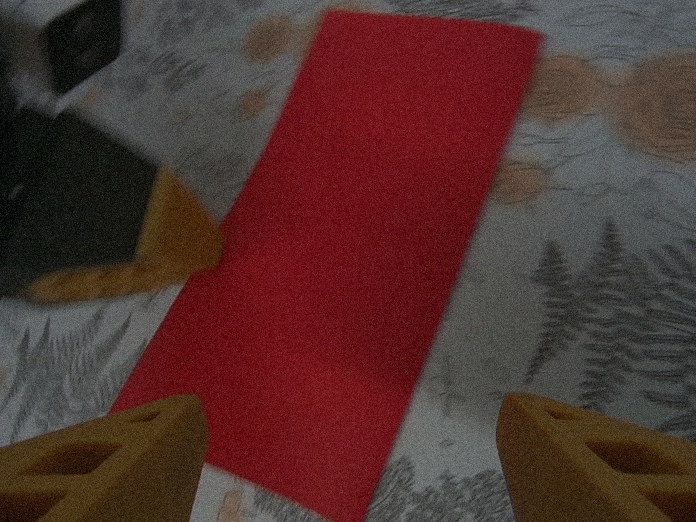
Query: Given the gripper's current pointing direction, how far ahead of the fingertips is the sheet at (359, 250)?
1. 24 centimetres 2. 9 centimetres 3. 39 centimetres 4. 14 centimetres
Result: 2
